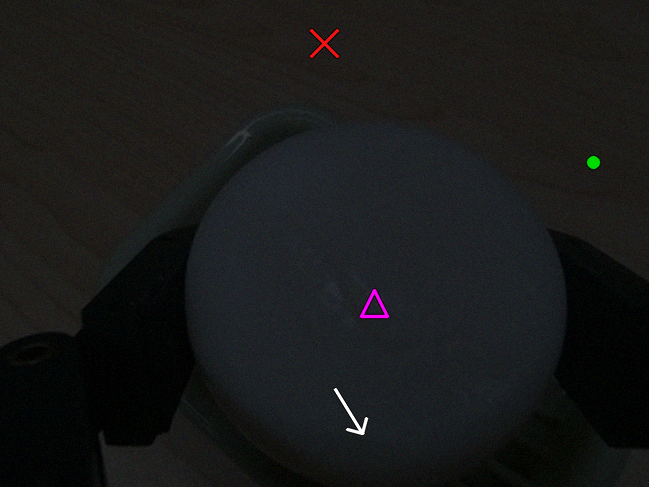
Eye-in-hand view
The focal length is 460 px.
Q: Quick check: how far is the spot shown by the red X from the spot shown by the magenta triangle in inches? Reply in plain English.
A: The vector from the spot shown by the red X to the spot shown by the magenta triangle has a length of 5.9 in.
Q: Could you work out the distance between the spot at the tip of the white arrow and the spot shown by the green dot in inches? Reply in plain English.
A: In the real scene, the spot at the tip of the white arrow and the spot shown by the green dot are separated by 5.5 in, point to point.
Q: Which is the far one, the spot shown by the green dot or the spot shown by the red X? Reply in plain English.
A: Of the spot shown by the green dot and the spot shown by the red X, the one sitting further away is the spot shown by the red X.
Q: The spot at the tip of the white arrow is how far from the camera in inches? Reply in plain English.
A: The distance between the lens and the spot at the tip of the white arrow is 2.5 in.
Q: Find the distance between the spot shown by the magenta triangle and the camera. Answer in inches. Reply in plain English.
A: The range from the camera to the spot shown by the magenta triangle is 2.8 in.
